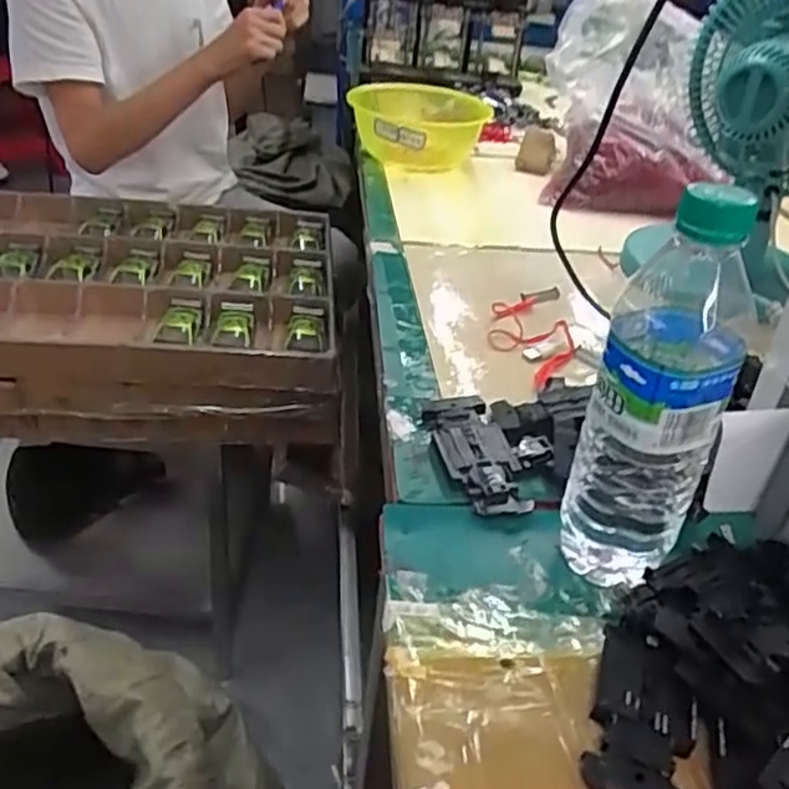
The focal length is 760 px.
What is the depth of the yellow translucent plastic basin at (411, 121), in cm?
104.5
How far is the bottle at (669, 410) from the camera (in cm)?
39.8
